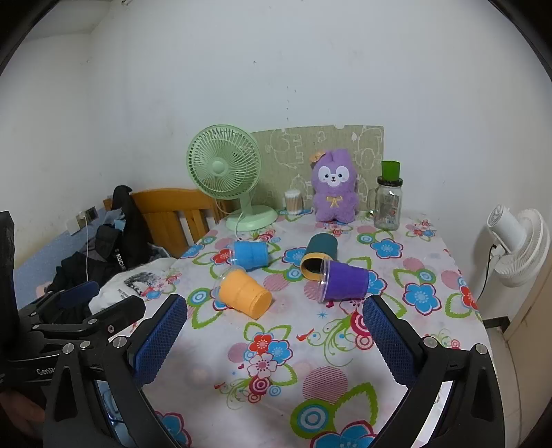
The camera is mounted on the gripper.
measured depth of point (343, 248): 49 centimeters
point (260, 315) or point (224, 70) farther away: Point (224, 70)
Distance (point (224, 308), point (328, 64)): 72 centimeters
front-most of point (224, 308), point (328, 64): Point (224, 308)
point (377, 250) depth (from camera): 46 centimeters
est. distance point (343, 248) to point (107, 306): 71 centimeters
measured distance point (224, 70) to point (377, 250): 76 centimeters
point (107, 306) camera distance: 48 centimeters
